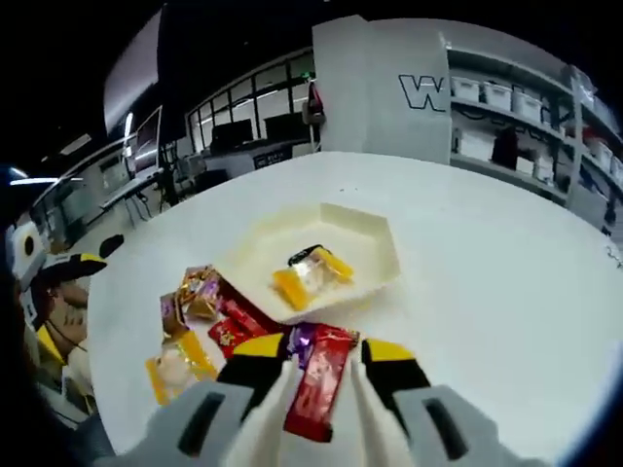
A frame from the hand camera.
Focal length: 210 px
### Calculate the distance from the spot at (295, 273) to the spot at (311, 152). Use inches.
104.1 inches.

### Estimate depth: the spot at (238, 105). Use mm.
3434 millimetres.

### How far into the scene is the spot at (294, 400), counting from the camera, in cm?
10.7 centimetres.

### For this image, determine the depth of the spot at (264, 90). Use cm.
301.0 centimetres.

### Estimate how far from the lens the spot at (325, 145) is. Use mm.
2462 millimetres.

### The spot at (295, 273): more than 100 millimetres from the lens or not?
Yep.

